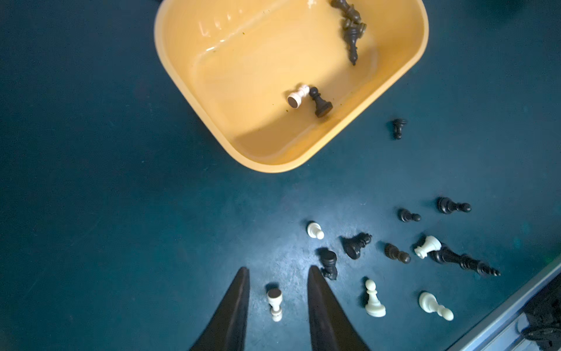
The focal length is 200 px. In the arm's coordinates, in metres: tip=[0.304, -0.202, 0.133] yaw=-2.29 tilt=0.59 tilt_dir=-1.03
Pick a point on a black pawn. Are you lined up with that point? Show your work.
Black pawn: at (361, 240)
Where the gripper would land: (255, 231)
Gap right in the picture ~ 0.123 m
Gap up in the picture ~ -0.015 m
Picture right, in the arm's axes = (cos(yaw), sin(yaw)) = (cos(-2.29), sin(-2.29)) = (-0.659, -0.752)
Picture up, in the arm's axes = (-sin(yaw), cos(yaw)) = (0.752, -0.659)
Move = gap right * picture right + gap up * picture up = 0.123 * (-0.659, -0.752) + (-0.015) * (0.752, -0.659) = (-0.092, -0.083) m
Target = tip + move = (0.304, -0.202) + (-0.092, -0.083) = (0.212, -0.285) m
Distance to move = sqrt((-0.092)**2 + (-0.083)**2) = 0.124 m
Lined up (within 0.02 m)? 0.124 >= 0.02, so no
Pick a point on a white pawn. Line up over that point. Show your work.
White pawn: at (429, 305)
Where the gripper would land: (255, 231)
Gap right in the picture ~ 0.214 m
Gap up in the picture ~ -0.092 m
Picture right, in the arm's axes = (cos(yaw), sin(yaw)) = (cos(-2.29), sin(-2.29)) = (-0.659, -0.752)
Picture up, in the arm's axes = (-sin(yaw), cos(yaw)) = (0.752, -0.659)
Move = gap right * picture right + gap up * picture up = 0.214 * (-0.659, -0.752) + (-0.092) * (0.752, -0.659) = (-0.210, -0.100) m
Target = tip + move = (0.304, -0.202) + (-0.210, -0.100) = (0.094, -0.302) m
Distance to move = sqrt((-0.210)**2 + (-0.100)**2) = 0.233 m
Lined up before moving (within 0.02 m)? 0.233 >= 0.02, so no
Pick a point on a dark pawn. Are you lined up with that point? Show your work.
Dark pawn: at (447, 206)
Where the gripper would land: (255, 231)
Gap right in the picture ~ 0.249 m
Gap up in the picture ~ 0.020 m
Picture right, in the arm's axes = (cos(yaw), sin(yaw)) = (cos(-2.29), sin(-2.29)) = (-0.659, -0.752)
Picture up, in the arm's axes = (-sin(yaw), cos(yaw)) = (0.752, -0.659)
Move = gap right * picture right + gap up * picture up = 0.249 * (-0.659, -0.752) + 0.020 * (0.752, -0.659) = (-0.149, -0.200) m
Target = tip + move = (0.304, -0.202) + (-0.149, -0.200) = (0.155, -0.402) m
Distance to move = sqrt((-0.149)**2 + (-0.200)**2) = 0.249 m
Lined up (within 0.02 m)? 0.249 >= 0.02, so no
